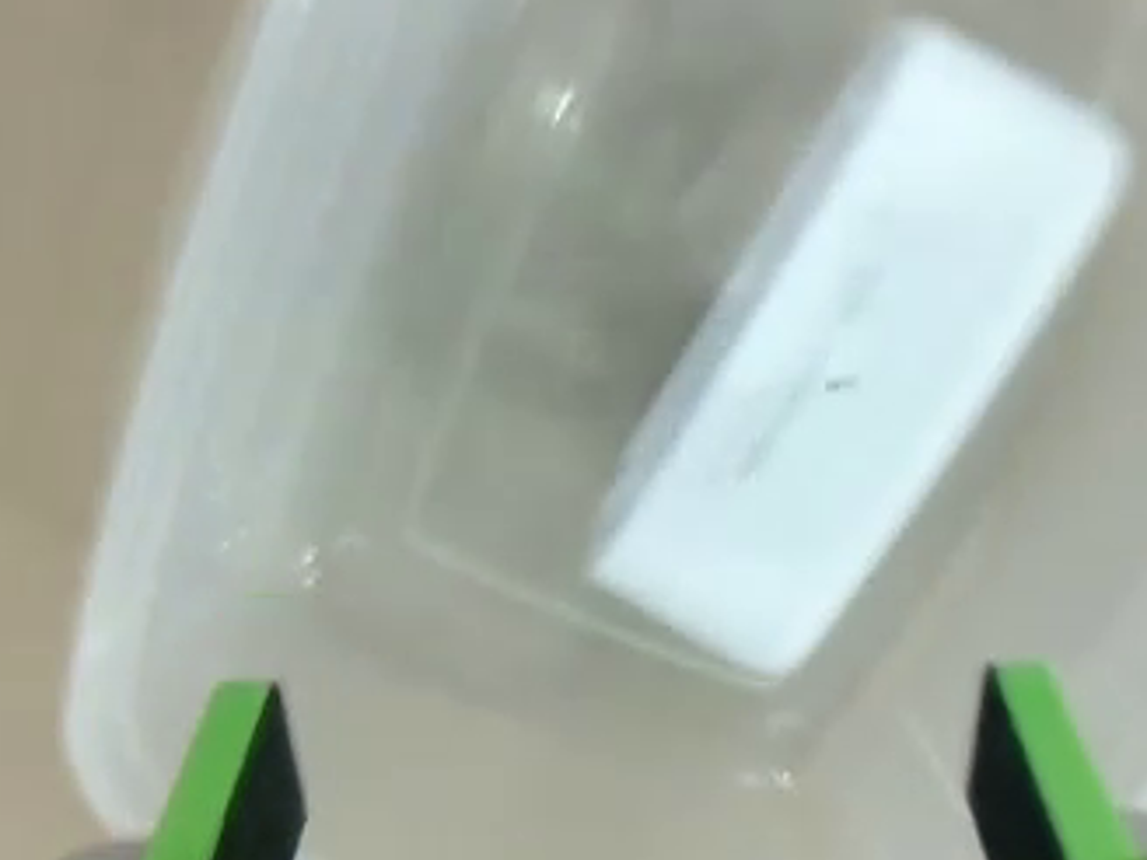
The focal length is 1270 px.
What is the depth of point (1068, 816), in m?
0.11
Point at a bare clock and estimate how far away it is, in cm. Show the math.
Location: (872, 340)
Edges: (678, 636), (1026, 70)
Size in the image = √((1026 - 678)² + (636 - 70)²) = 664 px
True size ≈ 13.3 cm
Distance = focal length · true size / size in the image = 1270 · 13.3 / 664 = 25.4 cm
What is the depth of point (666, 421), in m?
0.26
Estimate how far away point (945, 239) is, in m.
0.23
